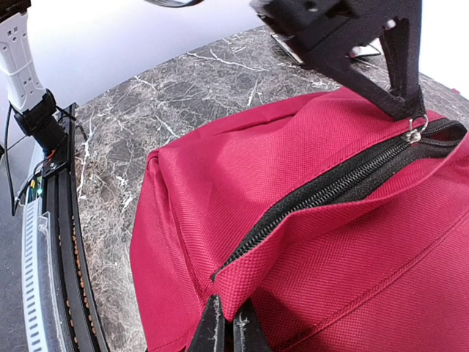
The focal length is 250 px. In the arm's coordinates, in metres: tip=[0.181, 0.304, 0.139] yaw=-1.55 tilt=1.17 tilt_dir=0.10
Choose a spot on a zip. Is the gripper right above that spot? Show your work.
Zip: pixel (315, 194)
Spot straight below the gripper: (228, 304)
Offset right in the image ≈ 0.040 m
Offset up in the image ≈ 0.036 m
Image right, in the arm's axes = (cos(yaw), sin(yaw)) = (cos(-1.55), sin(-1.55)) = (0.021, -1.000)
Image up, in the arm's axes = (-sin(yaw), cos(yaw)) = (1.000, 0.021)
Move = offset right × image right + offset up × image up = 0.040 × (0.021, -1.000) + 0.036 × (1.000, 0.021) = (0.037, -0.039) m
New position = tip + move = (0.181, 0.304) + (0.037, -0.039) = (0.218, 0.265) m
Length of the move = √(0.037² + (-0.039)²) = 0.054 m
Lined up (within 0.02 m)? 0.054 ≥ 0.02, so no
